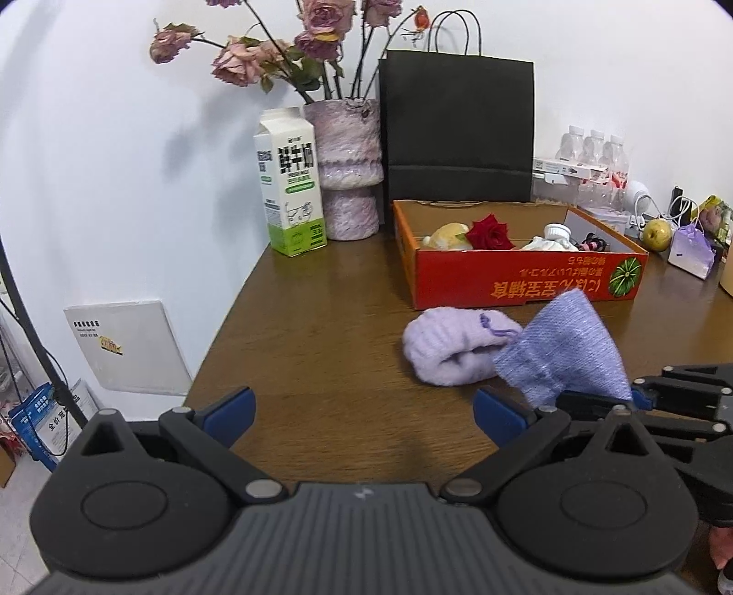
Q1. How much further from the camera does pixel [371, 283] appear to be than the glossy wooden table at pixel [330, 330] in m? Return JSON.
A1. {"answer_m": 0.086}

Q2. Where along the depth axis is the fuzzy lavender hat at pixel [454, 350], counting from the camera in m? Return JSON.
A2. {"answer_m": 0.254}

Q3. Measure the fuzzy lavender hat at pixel [454, 350] to the glossy wooden table at pixel [330, 330], straight line. (Unit: m) Return JSON.
A3. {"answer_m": 0.145}

Q4. What's the depth to the orange cardboard box at pixel [518, 275] in m? Return JSON.
A4. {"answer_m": 0.348}

Q5. 1m: is pixel [216, 221] farther than that from the camera? Return JSON.
A5. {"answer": false}

